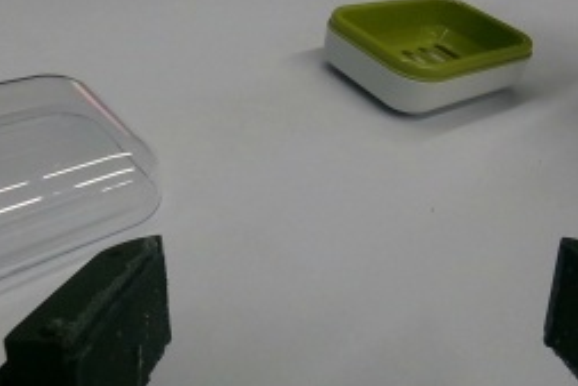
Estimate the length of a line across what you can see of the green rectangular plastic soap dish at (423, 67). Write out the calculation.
Physical span: about 13.9 cm
Edge pixels: (334, 63), (532, 42)
Span in pixels = sqrt((532 - 334)^2 + (63 - 42)^2) = 199 px
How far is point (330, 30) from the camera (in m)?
0.319
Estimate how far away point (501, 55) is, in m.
0.321
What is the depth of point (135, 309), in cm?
8.1
